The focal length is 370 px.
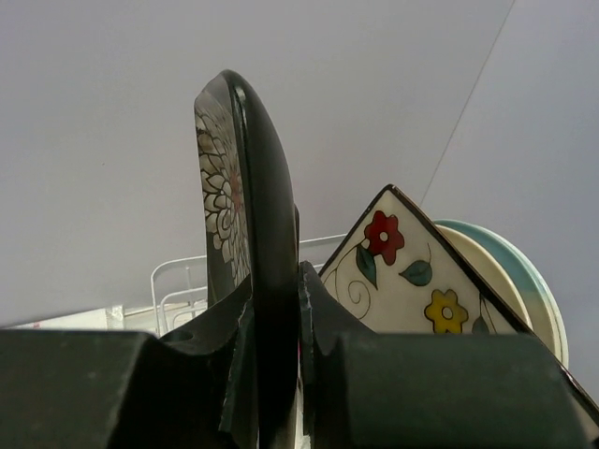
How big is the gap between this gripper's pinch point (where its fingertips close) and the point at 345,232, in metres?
0.371

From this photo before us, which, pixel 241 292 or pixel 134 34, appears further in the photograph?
pixel 134 34

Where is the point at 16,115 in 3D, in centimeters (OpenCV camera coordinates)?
(-21.1, -8.5, 27.0)

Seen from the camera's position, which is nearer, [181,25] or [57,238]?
[181,25]

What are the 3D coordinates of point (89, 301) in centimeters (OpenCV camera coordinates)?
(-24.9, 8.5, 42.9)

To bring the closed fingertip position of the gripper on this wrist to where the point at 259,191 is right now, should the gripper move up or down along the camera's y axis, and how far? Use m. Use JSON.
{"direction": "up", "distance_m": 0.028}

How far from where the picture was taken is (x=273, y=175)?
11.4 cm

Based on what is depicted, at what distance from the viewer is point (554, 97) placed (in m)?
0.343

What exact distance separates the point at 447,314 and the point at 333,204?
0.243 meters

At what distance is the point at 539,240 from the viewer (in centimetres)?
38.1

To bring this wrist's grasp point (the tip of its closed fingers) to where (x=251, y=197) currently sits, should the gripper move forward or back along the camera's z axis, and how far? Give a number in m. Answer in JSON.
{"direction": "back", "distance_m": 0.041}

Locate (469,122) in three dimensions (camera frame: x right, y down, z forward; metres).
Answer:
(0.202, -0.129, 0.433)

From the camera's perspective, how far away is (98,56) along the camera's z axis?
263 millimetres

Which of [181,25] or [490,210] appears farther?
[490,210]

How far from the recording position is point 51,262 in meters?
0.373

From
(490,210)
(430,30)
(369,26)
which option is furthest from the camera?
(490,210)

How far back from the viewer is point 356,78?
1.167ft

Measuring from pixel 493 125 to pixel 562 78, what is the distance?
0.259 ft

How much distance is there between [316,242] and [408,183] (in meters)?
0.177

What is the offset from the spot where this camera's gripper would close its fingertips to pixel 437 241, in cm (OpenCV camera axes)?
(10.4, -0.8, 10.9)

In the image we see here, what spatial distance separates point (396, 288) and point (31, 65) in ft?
1.024

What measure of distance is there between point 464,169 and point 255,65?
0.287 meters

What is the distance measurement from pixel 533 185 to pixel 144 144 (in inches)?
15.17

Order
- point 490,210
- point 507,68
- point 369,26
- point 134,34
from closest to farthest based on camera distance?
point 134,34
point 369,26
point 507,68
point 490,210

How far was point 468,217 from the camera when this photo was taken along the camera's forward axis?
0.458m

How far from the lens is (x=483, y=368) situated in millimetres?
33

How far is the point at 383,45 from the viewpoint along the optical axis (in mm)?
341
